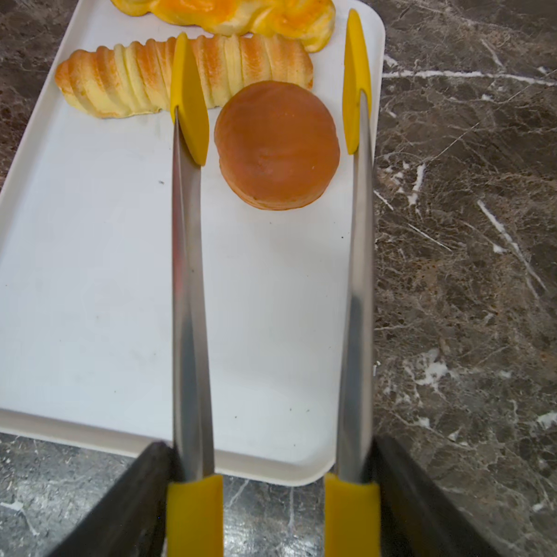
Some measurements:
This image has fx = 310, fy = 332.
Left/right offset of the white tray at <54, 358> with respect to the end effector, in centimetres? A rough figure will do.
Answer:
left 15 cm
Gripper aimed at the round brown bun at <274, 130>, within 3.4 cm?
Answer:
no
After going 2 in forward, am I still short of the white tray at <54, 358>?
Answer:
yes
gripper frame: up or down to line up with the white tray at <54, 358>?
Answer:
down
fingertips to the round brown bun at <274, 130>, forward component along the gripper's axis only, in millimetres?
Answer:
178 mm
